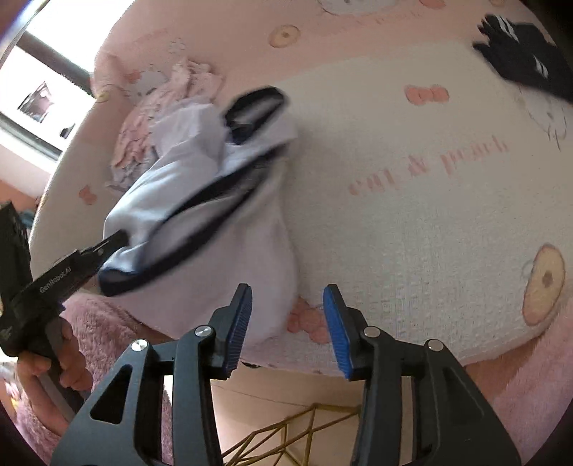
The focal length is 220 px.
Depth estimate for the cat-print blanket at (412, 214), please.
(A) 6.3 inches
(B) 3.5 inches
A
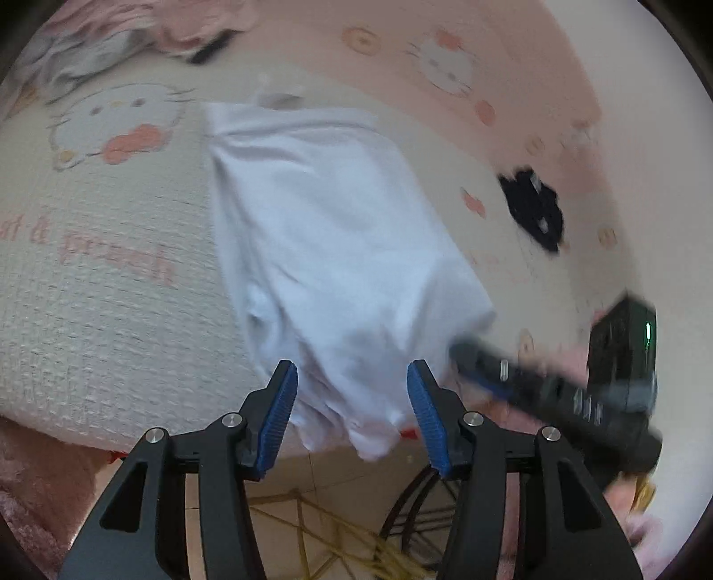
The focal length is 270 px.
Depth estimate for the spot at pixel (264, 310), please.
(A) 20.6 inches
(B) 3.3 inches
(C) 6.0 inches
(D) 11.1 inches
C
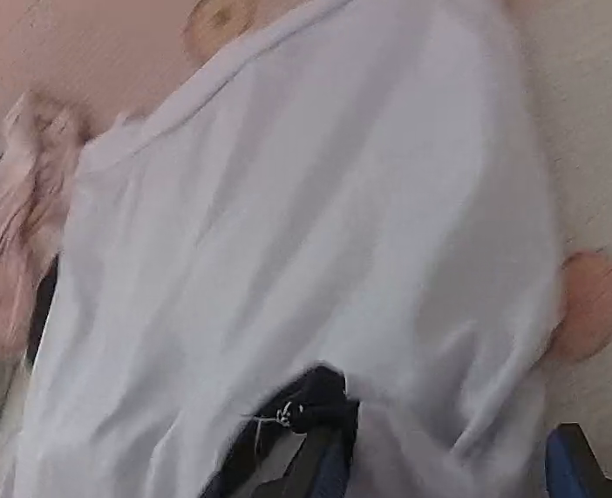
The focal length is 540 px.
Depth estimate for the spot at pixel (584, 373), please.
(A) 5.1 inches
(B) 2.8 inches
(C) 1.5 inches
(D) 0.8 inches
A
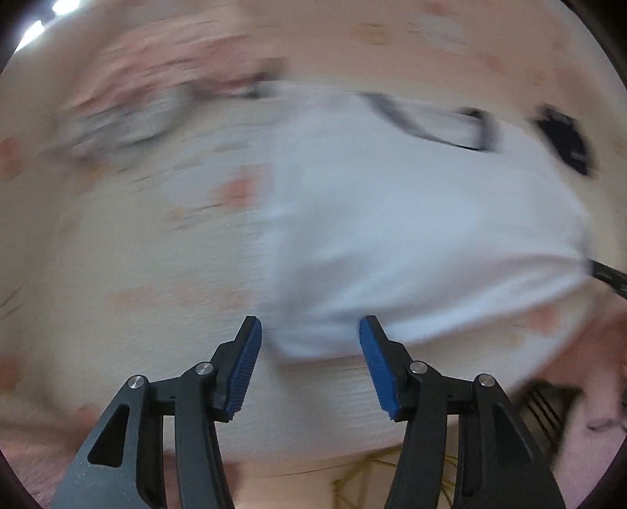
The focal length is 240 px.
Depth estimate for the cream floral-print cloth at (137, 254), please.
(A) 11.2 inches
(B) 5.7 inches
B
